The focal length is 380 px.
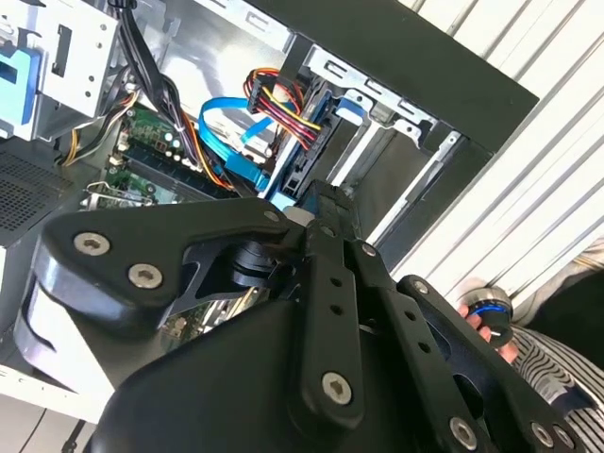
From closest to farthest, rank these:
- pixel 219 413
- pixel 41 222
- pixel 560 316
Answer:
pixel 219 413
pixel 41 222
pixel 560 316

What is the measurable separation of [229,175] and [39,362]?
0.269m

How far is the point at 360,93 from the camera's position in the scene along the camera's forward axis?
21.6 cm

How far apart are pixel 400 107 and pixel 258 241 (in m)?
0.138

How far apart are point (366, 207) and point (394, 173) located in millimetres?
46

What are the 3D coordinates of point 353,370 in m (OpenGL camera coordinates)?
(0.010, -0.028, -0.070)

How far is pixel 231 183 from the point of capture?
337 millimetres

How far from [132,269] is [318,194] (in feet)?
0.314

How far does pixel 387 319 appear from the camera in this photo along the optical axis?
3.79 inches

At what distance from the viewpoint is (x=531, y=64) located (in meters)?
0.350

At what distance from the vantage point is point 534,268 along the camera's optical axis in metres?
0.467

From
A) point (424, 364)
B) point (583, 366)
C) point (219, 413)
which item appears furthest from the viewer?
point (583, 366)

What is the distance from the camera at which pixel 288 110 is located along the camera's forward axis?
22.8cm

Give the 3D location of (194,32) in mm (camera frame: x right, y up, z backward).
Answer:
(-99, 179, -347)

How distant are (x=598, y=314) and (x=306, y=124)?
0.786 metres

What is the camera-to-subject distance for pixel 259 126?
12.66 inches

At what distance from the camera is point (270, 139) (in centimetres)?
38.8

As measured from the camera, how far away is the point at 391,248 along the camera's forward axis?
0.830 ft

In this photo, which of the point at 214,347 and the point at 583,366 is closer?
the point at 214,347

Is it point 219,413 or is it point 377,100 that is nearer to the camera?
point 219,413

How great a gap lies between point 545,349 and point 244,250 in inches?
30.21

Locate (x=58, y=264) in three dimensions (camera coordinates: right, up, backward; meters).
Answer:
(-0.044, -0.007, -0.067)
